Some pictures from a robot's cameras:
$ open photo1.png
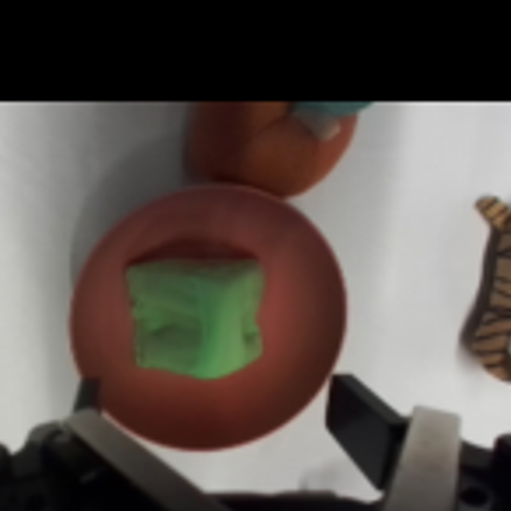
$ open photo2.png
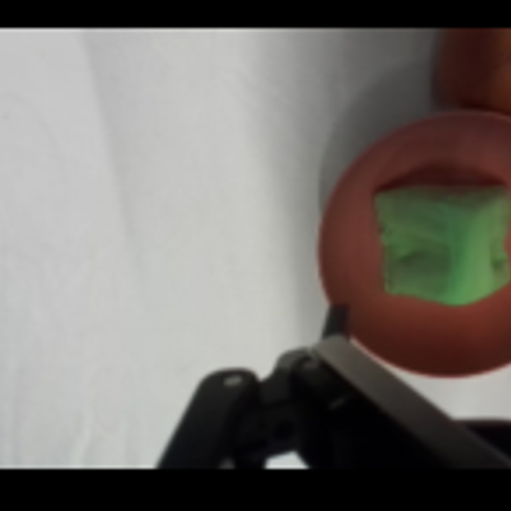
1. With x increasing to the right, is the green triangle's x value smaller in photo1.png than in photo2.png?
Yes
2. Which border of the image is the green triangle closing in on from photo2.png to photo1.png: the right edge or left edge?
Left edge
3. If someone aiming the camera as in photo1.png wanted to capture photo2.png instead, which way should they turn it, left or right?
Left
